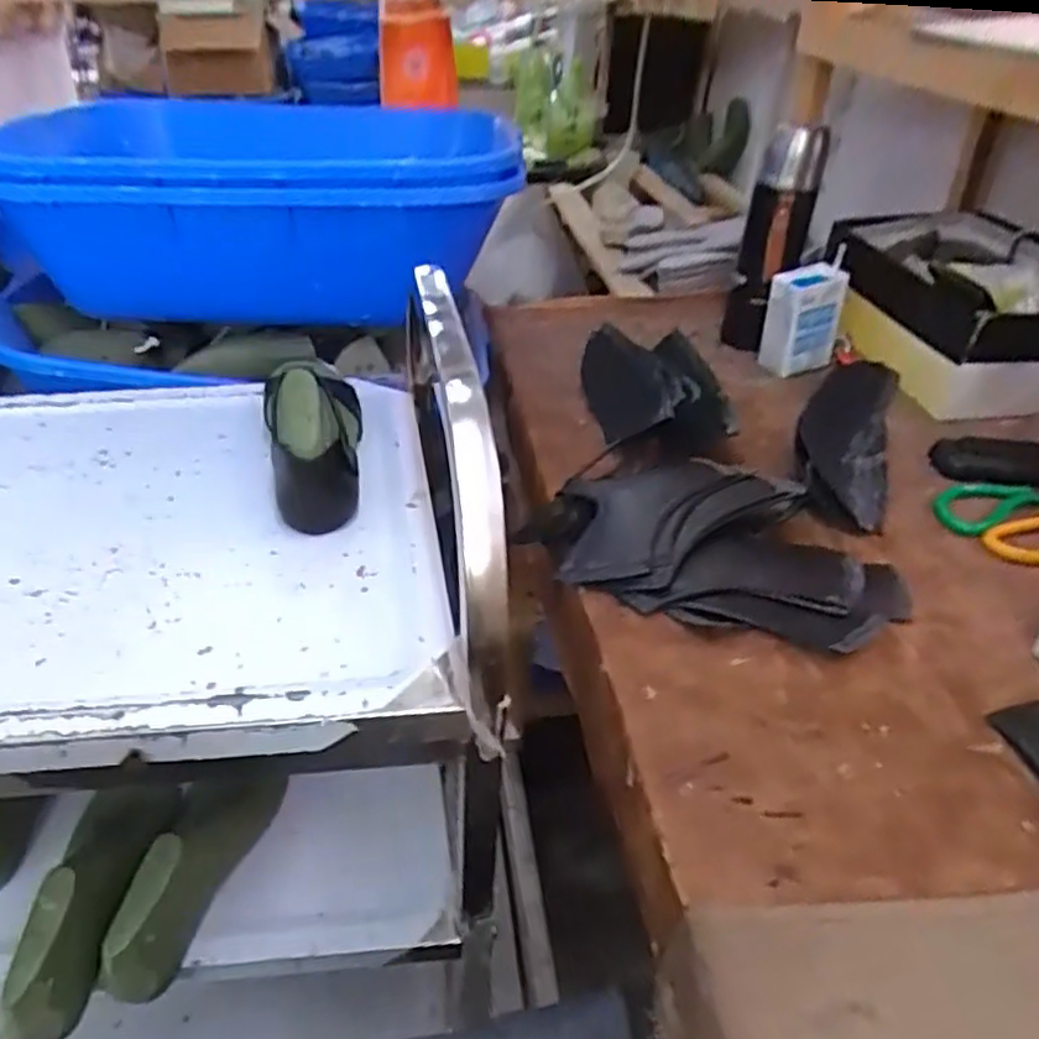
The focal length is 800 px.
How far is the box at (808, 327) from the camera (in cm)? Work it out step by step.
Edge pixels: (812, 263), (790, 377)
Actual size ≈ 12.8 cm
Size in the image = √((812 − 790)² + (377 − 263)²) = 116 px
Distance from the camera = focal length × actual size ÷ size in the image = 800 × 12.8 ÷ 116 = 88.3 cm
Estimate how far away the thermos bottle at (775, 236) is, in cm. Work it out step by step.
Edge pixels: (802, 124), (744, 351)
Actual size ≈ 25.3 cm
Size in the image = √((802 − 744)² + (351 − 124)²) = 234 px
Distance from the camera = focal length × actual size ÷ size in the image = 800 × 25.3 ÷ 234 = 86.5 cm
